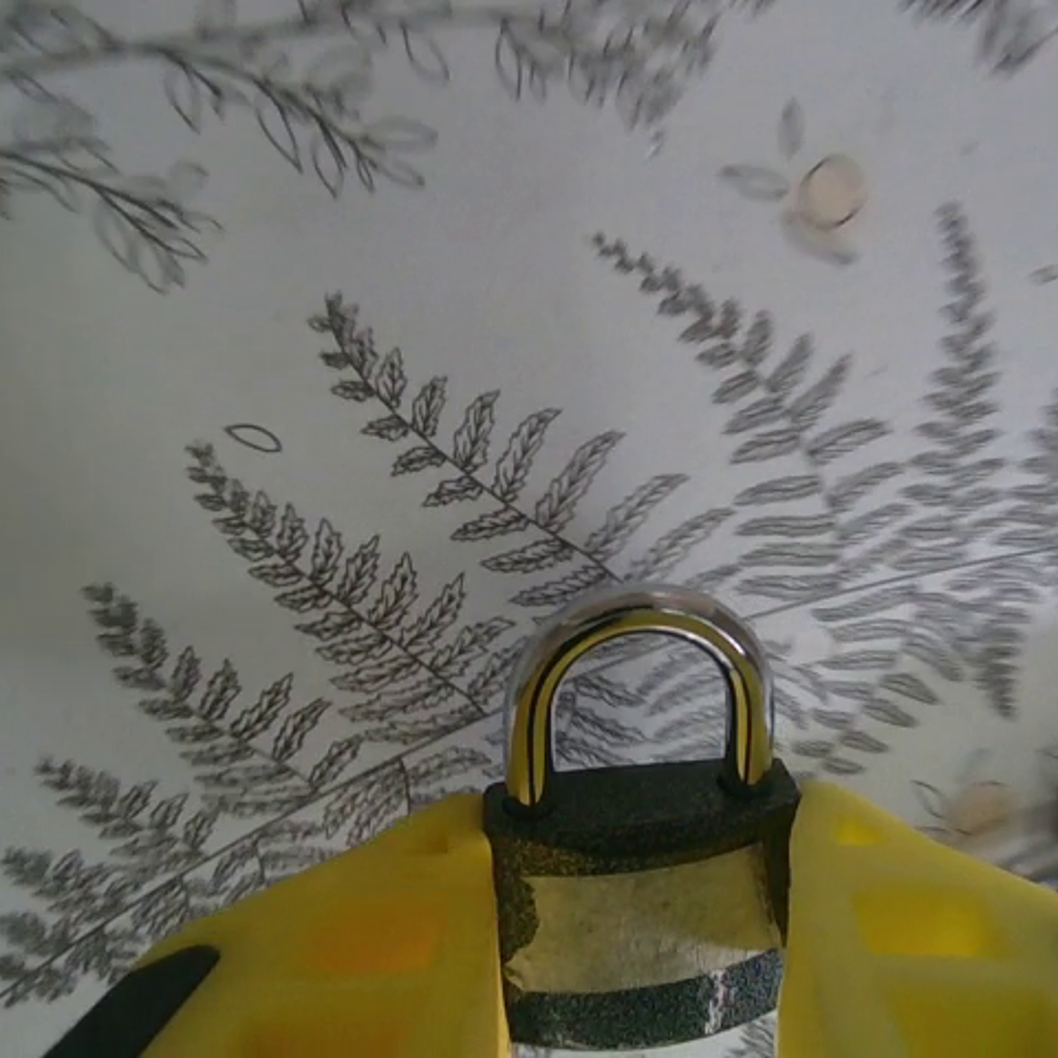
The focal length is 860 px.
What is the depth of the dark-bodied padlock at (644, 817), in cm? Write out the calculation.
Actual size ≈ 3.1 cm
Endpoints: (486, 817), (792, 817)
Size in the image = 792 − 486 = 306 px
Depth = focal length × actual size ÷ size in the image = 860 × 3.1 ÷ 306 = 8.7 cm
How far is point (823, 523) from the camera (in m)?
0.11
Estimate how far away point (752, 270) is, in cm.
9.8
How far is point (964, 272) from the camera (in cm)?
10.6
